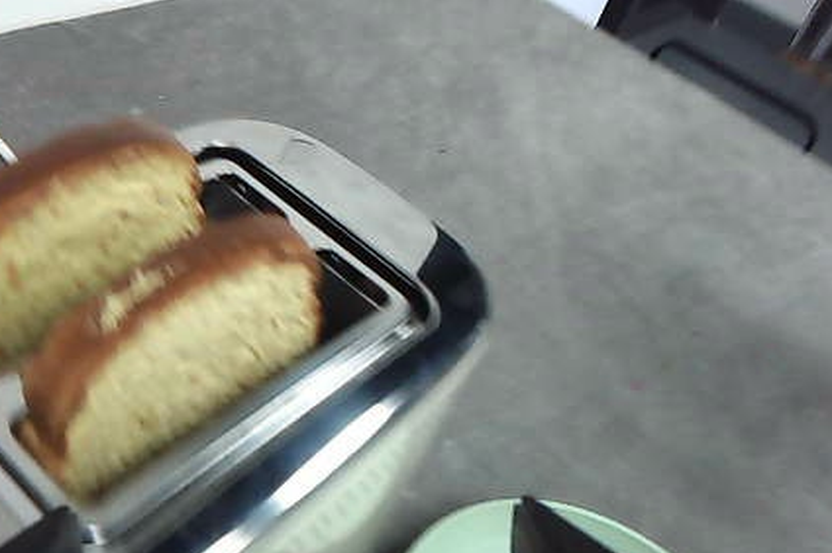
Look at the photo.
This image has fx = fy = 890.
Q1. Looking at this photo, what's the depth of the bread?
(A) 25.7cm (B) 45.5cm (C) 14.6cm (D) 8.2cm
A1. A

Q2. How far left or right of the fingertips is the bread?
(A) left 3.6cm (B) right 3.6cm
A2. A

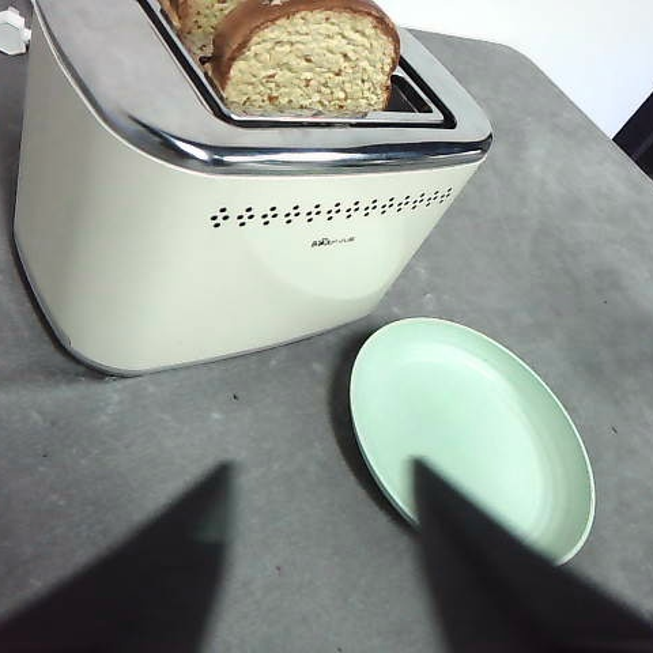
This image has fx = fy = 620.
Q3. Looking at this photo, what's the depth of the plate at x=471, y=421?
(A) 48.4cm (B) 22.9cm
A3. A

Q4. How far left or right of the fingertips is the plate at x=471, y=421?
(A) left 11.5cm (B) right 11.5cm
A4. B

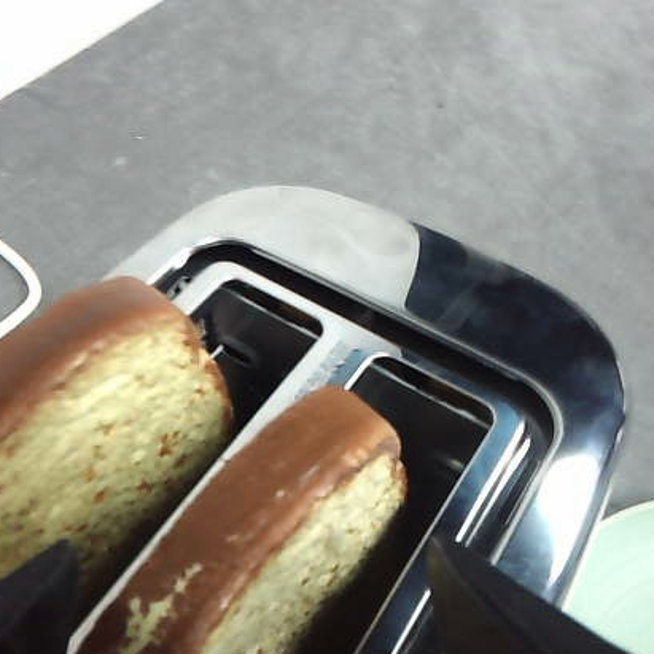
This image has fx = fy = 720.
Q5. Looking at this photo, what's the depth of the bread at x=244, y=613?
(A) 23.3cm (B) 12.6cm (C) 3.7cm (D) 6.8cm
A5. B

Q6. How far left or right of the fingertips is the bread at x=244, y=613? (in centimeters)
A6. left 0.3cm

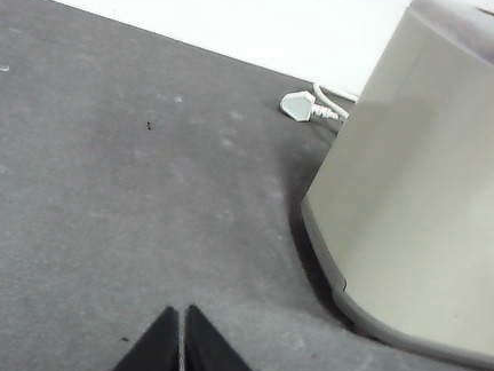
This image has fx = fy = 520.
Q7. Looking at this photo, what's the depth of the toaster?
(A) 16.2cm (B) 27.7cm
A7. B

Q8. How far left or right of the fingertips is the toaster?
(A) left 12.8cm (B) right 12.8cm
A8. B

